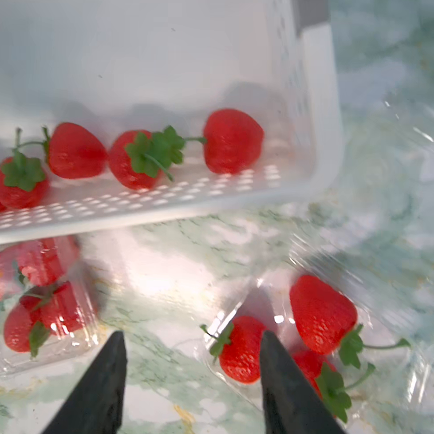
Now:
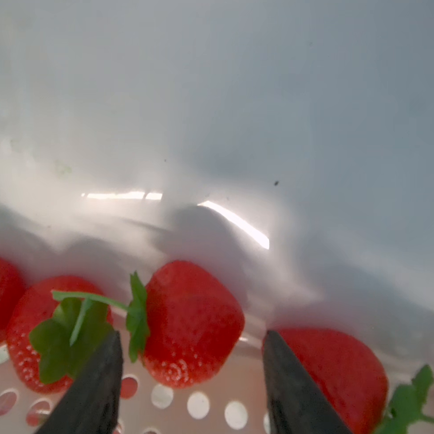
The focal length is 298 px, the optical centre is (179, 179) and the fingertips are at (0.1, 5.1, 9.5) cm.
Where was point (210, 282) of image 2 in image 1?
[80, 129]
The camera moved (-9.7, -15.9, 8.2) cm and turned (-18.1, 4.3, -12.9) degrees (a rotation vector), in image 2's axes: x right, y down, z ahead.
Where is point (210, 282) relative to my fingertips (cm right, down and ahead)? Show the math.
Same point in image 1: (80, 129)
Lens distortion: small
Corrected for the turn = (80, 129) rotated by (18.1, -4.3, 12.9) degrees = (68, -8)
Parallax in y = -8 - 282 = -290 px
Pixels from centre = -8 - 179 = -187 px
Depth = (focal length * move down - pixels from centre * move ahead) / parallax = (298 * (-15.9) - (-187) * 8.2) / (-290) = (-4738.2 - (-1533.4)) / (-290) = -3204.8 / (-290) = 11.1 cm
Right of the camera ~ 1.1 cm
Down from the camera ~ 3.6 cm
Offset = (right, down, depth) - fingertips = (1.1, 3.6, 11.1) - (0.1, 5.1, 9.5) = (1.0, -1.5, 1.6) cm
Between the fingers? no
